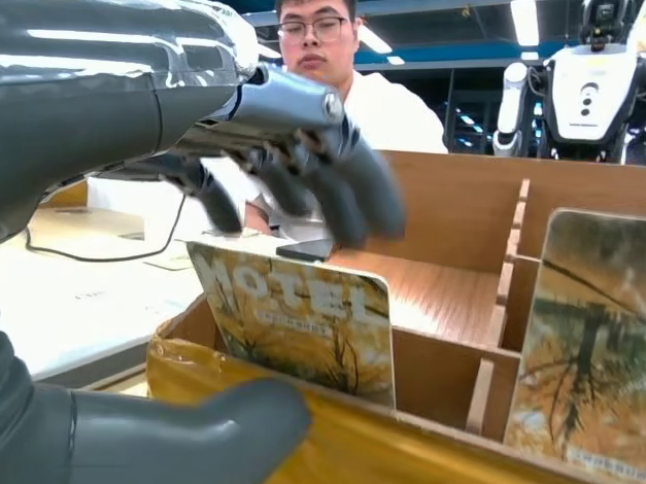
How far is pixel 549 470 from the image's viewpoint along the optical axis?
0.095 meters

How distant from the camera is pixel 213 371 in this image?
0.130 m

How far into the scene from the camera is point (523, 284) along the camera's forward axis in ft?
0.523

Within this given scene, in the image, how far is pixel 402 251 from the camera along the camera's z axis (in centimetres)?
25.3

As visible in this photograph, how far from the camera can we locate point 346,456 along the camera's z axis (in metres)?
0.113

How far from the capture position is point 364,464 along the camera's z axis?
0.111 metres

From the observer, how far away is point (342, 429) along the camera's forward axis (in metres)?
0.113

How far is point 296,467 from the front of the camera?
12.1 cm
